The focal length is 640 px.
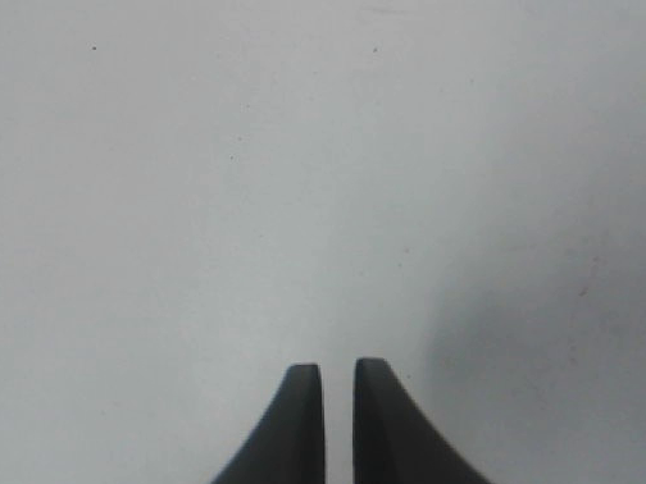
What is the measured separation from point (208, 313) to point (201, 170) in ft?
0.17

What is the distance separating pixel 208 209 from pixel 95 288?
4.9cm

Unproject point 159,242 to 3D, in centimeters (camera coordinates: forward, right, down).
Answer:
(22.9, -5.8, 0.0)

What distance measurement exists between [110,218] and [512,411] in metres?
0.15

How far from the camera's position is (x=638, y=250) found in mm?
209

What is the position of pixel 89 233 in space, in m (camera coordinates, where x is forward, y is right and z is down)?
(0.232, -0.084, -0.003)

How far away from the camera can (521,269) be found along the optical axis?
0.21 meters

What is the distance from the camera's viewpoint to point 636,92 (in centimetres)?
21.2

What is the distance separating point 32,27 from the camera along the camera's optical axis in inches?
9.51

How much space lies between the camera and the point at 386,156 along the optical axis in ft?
0.73

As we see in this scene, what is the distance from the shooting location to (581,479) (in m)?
0.21

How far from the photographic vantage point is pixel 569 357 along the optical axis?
0.689ft

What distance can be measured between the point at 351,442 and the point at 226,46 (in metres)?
0.17

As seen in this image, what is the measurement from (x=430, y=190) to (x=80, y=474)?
15.6 cm

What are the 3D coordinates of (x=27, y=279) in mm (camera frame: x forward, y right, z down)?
(234, -107, 14)

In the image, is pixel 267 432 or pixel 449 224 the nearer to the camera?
pixel 267 432

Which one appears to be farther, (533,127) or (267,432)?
(533,127)

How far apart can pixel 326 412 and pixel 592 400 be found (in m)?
0.09

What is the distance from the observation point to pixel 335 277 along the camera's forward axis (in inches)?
8.65

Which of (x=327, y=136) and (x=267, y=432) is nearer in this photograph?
(x=267, y=432)

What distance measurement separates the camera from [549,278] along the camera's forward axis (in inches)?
8.34
